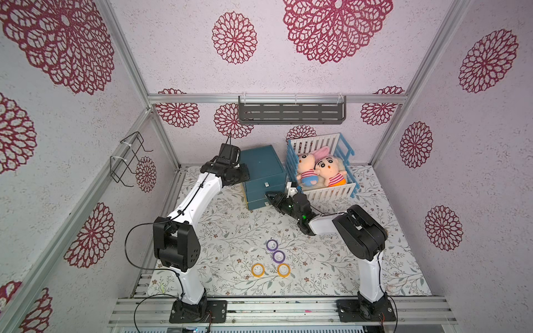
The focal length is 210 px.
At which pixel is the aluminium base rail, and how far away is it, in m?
(311, 311), 0.770 m
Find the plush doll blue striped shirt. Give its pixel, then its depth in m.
(310, 178), 1.031 m
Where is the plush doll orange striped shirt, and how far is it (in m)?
(328, 168), 1.022 m
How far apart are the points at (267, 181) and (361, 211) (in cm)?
43.2
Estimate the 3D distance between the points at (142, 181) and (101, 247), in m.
0.334
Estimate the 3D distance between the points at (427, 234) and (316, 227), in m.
0.527
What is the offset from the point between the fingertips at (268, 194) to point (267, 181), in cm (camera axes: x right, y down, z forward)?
-0.3, -6.1, -3.8
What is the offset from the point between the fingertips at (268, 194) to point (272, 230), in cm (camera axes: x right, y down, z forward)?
2.0, 16.9, 1.4
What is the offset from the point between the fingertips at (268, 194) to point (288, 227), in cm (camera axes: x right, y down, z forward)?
9.5, 15.7, 1.9
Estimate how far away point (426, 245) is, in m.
0.873
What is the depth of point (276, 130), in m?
1.118
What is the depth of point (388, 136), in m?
1.092
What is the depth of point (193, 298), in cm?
61.5
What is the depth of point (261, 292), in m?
0.801
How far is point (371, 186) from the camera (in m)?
1.142
